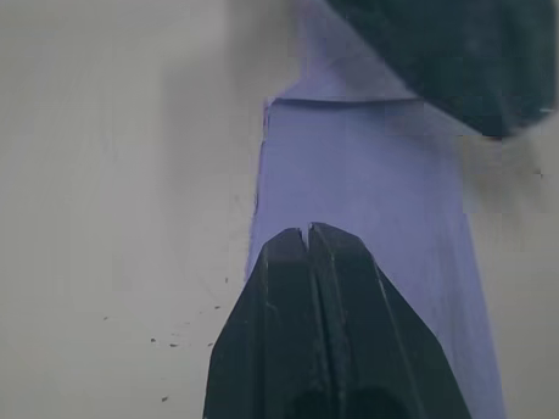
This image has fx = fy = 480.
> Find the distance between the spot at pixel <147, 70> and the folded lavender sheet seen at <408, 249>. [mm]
It's about 92mm.
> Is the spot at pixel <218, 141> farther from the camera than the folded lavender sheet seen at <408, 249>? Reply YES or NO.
YES
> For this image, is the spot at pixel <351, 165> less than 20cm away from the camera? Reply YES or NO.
YES
